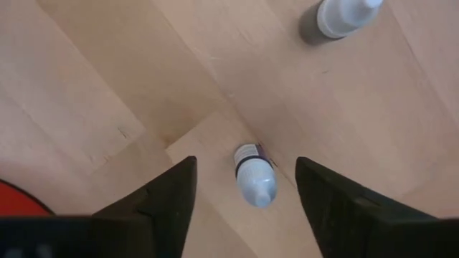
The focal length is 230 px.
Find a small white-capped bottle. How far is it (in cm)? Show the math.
Position in the image: (255, 175)
Endpoints: (237, 177), (274, 173)
Size in the image = √((274 - 237)² + (177 - 173)²) = 37 px
Real size ≈ 1.6 cm
Distance = focal length × real size / size in the image = 230 × 1.6 / 37 = 9.9 cm
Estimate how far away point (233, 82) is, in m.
0.124
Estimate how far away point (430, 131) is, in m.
0.129
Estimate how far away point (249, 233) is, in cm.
14.3
